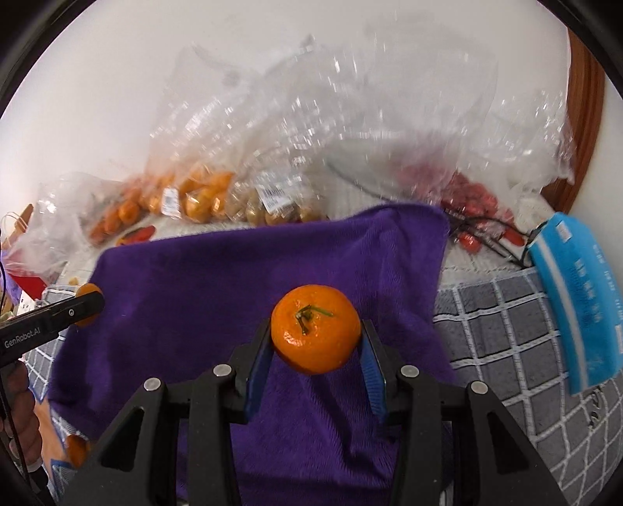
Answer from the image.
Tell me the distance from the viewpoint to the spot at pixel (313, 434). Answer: ~12.2 cm
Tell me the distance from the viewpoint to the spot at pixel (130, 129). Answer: ~26.8 cm
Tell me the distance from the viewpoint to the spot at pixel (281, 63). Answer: ~20.8 cm
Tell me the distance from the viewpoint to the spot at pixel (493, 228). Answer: ~19.6 cm
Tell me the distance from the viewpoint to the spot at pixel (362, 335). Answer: ~10.4 cm
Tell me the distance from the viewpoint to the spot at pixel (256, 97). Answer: ~22.0 cm
